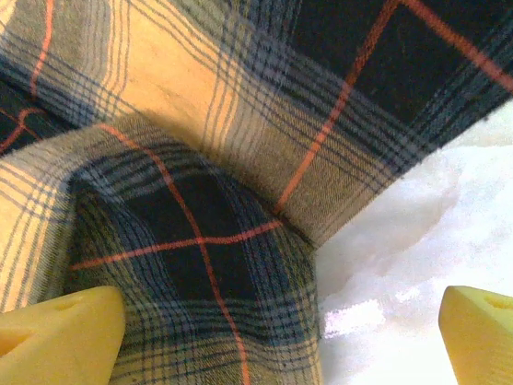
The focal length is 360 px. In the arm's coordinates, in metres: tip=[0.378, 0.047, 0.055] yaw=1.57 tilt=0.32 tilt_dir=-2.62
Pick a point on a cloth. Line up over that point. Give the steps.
Cloth: pixel (221, 97)
Going straight down, the gripper lands at: (291, 274)
Error right in the image ≈ -0.020 m
Error up in the image ≈ 0.053 m
Image right, in the arm's axes = (cos(yaw), sin(yaw)) = (cos(1.57), sin(1.57)) = (0.001, 1.000)
Image up, in the arm's axes = (-sin(yaw), cos(yaw)) = (-1.000, 0.001)
Move = error right × image right + error up × image up = -0.020 × (0.001, 1.000) + 0.053 × (-1.000, 0.001) = (-0.053, -0.020) m
Target = tip + move = (0.378, 0.047) + (-0.053, -0.020) = (0.325, 0.027) m
Length of the move = √((-0.053)² + (-0.020)²) = 0.057 m
Lined up before the move (within 0.02 m)? 0.057 ≥ 0.02, so no
